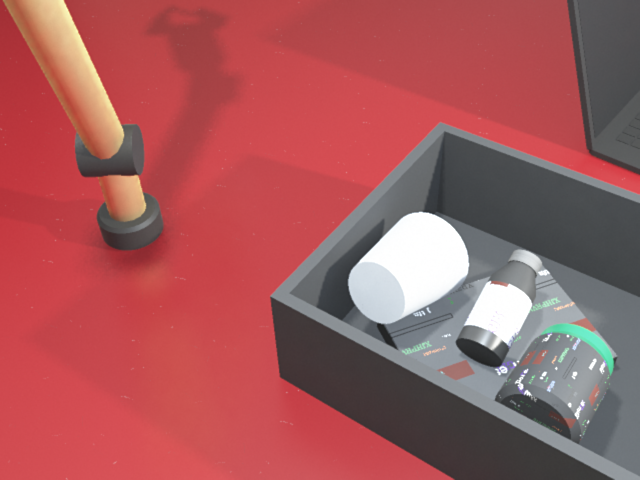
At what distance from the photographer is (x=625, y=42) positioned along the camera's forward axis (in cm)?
97.9

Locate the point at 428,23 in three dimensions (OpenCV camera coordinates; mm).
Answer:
(172, -343, 1220)

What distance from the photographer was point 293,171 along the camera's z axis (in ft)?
3.185

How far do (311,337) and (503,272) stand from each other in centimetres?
19.4

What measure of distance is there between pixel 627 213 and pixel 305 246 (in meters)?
0.342

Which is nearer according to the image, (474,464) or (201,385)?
(474,464)

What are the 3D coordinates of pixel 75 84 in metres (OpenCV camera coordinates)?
(-0.217, -0.138, 0.684)

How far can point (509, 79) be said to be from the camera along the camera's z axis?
3.611 ft

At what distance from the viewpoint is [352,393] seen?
68.1 cm

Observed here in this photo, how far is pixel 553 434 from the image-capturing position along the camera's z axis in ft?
1.837

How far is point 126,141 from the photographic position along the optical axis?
2.600 feet

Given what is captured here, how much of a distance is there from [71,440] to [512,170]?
0.508m

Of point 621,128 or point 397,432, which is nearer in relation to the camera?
point 397,432

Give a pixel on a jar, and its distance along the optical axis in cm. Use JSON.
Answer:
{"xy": [560, 380], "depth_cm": 61.2}

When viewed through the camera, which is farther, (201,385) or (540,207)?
(540,207)

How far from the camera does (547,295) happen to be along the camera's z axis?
77.6 centimetres

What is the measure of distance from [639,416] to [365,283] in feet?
0.909

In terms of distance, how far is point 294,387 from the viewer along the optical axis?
740 mm
